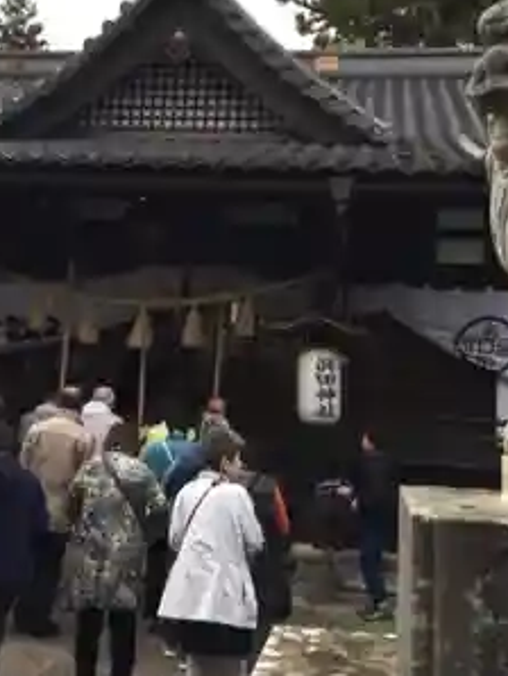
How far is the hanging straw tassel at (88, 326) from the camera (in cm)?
1071.5
